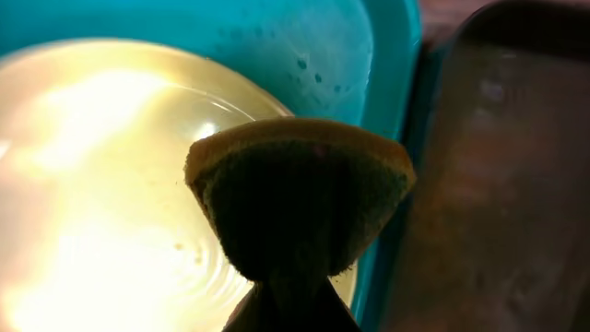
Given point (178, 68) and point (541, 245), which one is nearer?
point (178, 68)

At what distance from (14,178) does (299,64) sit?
0.137 m

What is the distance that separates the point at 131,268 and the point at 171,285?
21mm

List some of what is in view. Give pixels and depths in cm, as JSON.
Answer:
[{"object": "sponge", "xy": [300, 199], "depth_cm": 6.7}]

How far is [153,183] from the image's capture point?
138 mm

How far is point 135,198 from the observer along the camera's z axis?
13.9 centimetres

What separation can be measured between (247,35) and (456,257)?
0.152 metres

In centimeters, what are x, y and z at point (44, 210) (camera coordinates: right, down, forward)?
(-11.4, 2.1, 13.6)

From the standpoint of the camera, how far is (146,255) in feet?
0.474

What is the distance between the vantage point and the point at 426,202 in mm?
149

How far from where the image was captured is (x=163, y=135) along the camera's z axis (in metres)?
0.134

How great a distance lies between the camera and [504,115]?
141 millimetres

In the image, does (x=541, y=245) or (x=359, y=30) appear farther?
(x=541, y=245)

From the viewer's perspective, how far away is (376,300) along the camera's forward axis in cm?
15.9

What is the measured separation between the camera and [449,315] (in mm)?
167

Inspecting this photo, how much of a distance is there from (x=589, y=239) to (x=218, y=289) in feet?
0.656

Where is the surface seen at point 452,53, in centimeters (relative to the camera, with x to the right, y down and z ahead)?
(7.1, -4.9, 13.2)
